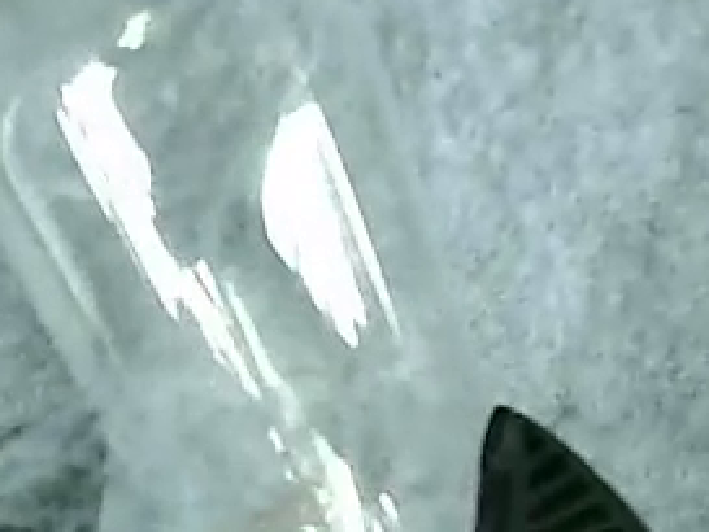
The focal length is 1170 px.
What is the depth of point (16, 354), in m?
0.138
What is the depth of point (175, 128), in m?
0.129
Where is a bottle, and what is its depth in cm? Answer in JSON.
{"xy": [190, 169], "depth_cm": 13.1}
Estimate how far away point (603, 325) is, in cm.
17.7
